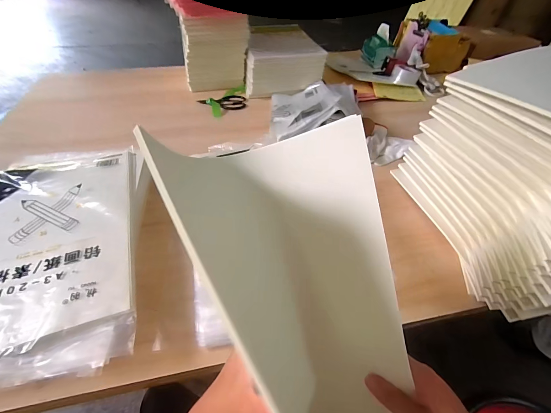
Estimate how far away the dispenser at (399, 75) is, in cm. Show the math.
Edges: (372, 73), (425, 71)
Physical size ≈ 21.8 cm
Size in pixels = √((425 − 372)² + (73 − 71)²) = 53 px
Focal length ≈ 260 px
Distance from the camera = focal length × physical size ÷ size in pixels = 260 × 21.8 ÷ 53 = 106.9 cm
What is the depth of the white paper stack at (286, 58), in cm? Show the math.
Edges: (246, 61), (326, 61)
Physical size ≈ 32.7 cm
Size in pixels = 326 − 246 = 80 px
Distance from the camera = focal length × physical size ÷ size in pixels = 260 × 32.7 ÷ 80 = 106.3 cm
